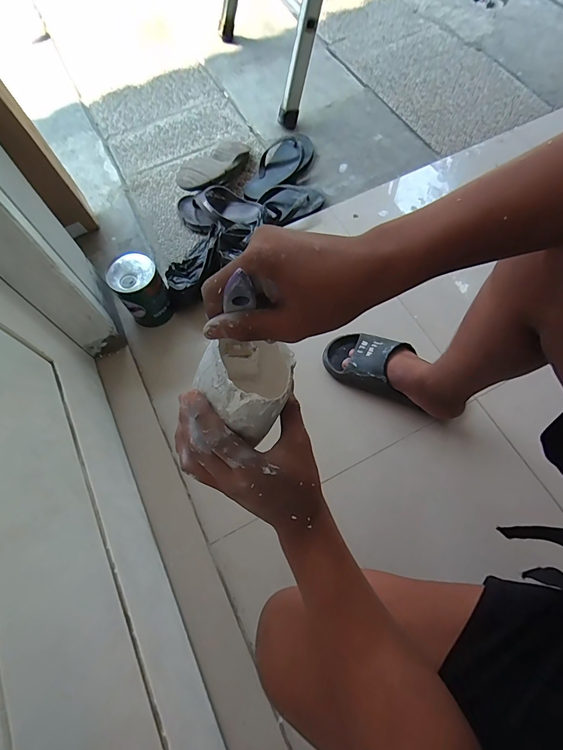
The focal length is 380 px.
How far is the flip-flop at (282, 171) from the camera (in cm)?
104.4
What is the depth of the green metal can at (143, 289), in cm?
83.1
